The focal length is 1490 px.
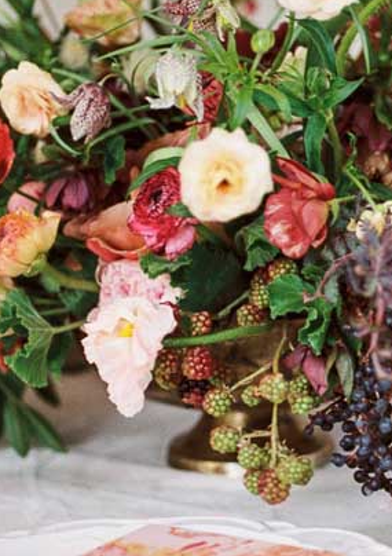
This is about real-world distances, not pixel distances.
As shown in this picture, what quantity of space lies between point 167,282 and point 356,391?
154 millimetres

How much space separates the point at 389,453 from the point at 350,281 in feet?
0.39

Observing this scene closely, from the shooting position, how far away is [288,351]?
1.11 metres

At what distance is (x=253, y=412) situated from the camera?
1.21 meters

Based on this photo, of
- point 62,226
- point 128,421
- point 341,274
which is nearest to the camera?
point 341,274

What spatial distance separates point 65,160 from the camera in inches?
47.0

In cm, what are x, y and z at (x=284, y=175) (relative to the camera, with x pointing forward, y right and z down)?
(101, 6, -7)

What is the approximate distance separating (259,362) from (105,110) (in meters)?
0.22

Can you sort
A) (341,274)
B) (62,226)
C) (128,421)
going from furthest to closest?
(128,421)
(62,226)
(341,274)

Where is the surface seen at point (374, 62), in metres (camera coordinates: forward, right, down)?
(1.13, 0.14, -0.16)

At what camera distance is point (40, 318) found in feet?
3.61

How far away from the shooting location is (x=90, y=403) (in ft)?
4.83

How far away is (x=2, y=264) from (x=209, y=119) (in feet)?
0.61

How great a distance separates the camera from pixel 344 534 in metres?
0.93

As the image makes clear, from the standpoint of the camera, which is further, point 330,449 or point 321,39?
point 330,449

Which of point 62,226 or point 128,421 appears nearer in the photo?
point 62,226

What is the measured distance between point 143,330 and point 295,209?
0.45 ft

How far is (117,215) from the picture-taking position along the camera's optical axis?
112 cm

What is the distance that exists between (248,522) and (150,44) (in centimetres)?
32

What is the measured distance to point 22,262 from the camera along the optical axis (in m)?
1.10

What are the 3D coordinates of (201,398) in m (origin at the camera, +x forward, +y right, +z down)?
(1.12, 0.00, 0.09)

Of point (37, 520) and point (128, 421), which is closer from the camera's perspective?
point (37, 520)

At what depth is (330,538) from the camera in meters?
0.93
